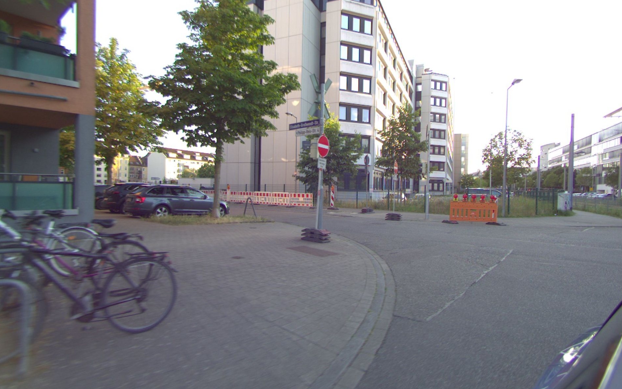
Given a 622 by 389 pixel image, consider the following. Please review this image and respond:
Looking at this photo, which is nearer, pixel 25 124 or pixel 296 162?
pixel 25 124

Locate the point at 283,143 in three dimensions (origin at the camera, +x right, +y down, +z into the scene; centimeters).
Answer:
(-284, -509, 3400)

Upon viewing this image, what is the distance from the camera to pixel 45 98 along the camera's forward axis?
6993 mm

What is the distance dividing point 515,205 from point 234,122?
17068 mm

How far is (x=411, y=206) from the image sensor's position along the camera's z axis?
21.6m

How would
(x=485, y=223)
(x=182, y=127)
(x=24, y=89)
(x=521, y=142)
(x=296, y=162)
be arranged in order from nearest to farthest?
(x=24, y=89), (x=182, y=127), (x=485, y=223), (x=521, y=142), (x=296, y=162)

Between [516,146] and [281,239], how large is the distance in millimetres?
21290

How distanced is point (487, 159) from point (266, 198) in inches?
649

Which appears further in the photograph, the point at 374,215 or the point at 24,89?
the point at 374,215

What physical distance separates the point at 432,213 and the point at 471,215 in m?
3.39

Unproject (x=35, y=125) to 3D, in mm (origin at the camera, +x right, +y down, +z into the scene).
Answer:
(-7849, -1892, 9208)

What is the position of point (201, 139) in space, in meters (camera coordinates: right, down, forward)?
(-4.51, -2.16, 13.35)

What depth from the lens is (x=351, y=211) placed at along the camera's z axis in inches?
804

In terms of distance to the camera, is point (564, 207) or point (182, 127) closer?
point (182, 127)

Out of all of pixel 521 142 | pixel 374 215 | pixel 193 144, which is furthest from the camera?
pixel 521 142

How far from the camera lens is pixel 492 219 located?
15640 mm

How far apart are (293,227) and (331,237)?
2.48m

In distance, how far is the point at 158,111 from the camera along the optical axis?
38.8 feet

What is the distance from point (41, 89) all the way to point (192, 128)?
250 inches

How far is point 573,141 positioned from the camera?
25142 millimetres

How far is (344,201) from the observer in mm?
29027

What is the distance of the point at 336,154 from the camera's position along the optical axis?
95.3 feet

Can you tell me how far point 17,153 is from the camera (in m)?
8.94
